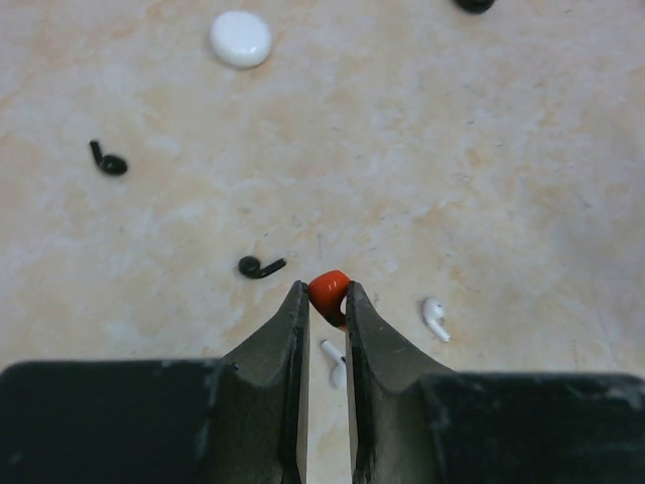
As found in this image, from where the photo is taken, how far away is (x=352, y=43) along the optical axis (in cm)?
36.1

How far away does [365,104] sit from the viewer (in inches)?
13.44

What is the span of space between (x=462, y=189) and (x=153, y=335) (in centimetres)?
26.2

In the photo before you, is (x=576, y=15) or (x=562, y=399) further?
(x=576, y=15)

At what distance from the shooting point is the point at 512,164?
35.8 cm

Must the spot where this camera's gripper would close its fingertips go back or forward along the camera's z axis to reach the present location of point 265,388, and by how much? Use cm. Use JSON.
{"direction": "back", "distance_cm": 10.4}

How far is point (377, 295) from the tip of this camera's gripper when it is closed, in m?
0.143

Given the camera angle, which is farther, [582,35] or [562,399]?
[582,35]

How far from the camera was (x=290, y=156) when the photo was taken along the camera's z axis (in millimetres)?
308

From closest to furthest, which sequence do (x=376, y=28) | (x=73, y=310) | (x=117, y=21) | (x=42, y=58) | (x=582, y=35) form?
(x=73, y=310)
(x=42, y=58)
(x=117, y=21)
(x=376, y=28)
(x=582, y=35)

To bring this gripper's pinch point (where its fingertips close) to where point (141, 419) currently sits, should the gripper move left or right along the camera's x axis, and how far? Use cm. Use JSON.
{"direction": "left", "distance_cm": 1.6}

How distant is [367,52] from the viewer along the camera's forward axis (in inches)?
14.26

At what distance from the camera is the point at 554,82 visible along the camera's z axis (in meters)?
0.409

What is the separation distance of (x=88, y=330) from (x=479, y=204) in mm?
304

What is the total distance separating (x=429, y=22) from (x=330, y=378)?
356mm

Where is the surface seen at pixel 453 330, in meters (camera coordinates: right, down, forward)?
(0.093, 0.065, 0.291)

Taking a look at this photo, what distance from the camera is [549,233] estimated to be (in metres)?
0.342

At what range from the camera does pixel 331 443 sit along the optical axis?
247 millimetres

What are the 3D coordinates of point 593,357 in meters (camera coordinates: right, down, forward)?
(0.212, 0.092, 0.311)

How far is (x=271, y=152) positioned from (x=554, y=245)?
25.3 cm

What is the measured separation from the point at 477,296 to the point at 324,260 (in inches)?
4.87

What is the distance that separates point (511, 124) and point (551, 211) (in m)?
0.092

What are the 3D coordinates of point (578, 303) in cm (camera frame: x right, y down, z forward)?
(20.9, 5.0, 32.5)

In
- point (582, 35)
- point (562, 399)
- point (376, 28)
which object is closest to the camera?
point (562, 399)

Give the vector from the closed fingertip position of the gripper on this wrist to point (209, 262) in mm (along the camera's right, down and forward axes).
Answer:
(-81, -6, 117)

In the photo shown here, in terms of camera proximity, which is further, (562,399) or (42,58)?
(42,58)

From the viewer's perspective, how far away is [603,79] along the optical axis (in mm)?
429
